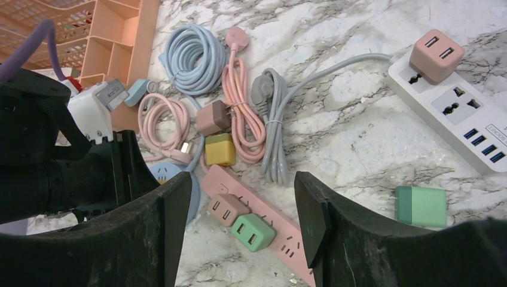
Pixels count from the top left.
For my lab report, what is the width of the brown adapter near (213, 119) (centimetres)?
4.9 cm.
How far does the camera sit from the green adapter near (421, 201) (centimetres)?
27.2 cm.
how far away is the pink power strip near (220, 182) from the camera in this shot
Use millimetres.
371 mm.
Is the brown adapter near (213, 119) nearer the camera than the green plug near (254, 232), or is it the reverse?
The green plug.
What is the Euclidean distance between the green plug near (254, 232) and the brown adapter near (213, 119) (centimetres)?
17.3 cm.
